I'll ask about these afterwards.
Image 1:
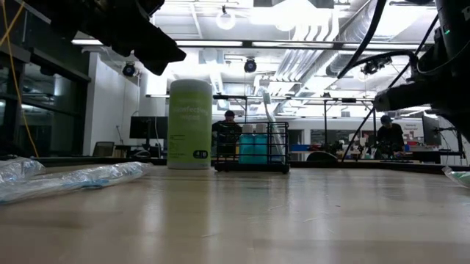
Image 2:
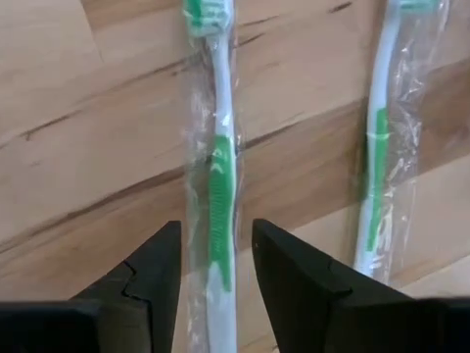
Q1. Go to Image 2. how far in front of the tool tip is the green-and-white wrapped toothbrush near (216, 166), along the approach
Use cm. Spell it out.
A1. two centimetres

